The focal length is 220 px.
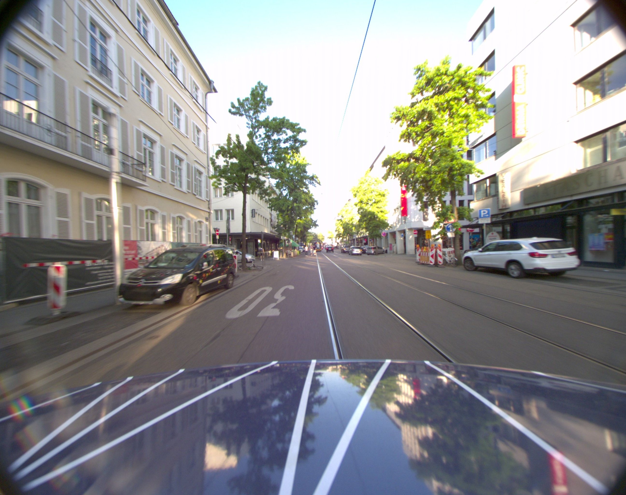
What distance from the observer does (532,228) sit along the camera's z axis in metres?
14.5

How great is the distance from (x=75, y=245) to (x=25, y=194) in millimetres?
2096

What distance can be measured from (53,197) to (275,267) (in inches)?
515

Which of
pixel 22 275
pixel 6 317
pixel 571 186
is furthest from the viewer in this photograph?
pixel 571 186

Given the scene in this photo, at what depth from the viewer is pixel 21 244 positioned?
6226 millimetres

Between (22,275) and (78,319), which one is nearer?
(78,319)

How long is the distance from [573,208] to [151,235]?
24251mm

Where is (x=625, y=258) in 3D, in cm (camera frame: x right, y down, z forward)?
(1420, 37, 1004)

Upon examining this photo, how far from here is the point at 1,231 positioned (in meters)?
6.40

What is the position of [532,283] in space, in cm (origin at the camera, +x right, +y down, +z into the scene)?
(901, 138, 909)

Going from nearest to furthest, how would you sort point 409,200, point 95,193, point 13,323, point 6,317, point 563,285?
point 13,323, point 6,317, point 563,285, point 95,193, point 409,200

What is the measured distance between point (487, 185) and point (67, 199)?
82.8 feet

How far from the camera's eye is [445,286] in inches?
333

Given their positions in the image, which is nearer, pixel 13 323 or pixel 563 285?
pixel 13 323

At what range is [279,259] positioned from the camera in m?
30.0

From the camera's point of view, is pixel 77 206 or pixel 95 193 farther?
pixel 95 193

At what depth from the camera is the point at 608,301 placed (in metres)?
6.10

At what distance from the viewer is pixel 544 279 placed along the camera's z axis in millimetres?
9499

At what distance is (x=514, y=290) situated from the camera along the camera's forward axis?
7.65 meters

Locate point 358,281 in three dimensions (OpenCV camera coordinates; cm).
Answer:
(209, 147, 1037)

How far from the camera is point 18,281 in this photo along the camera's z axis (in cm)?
618

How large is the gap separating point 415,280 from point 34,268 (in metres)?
13.4

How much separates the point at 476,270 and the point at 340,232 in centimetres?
6596
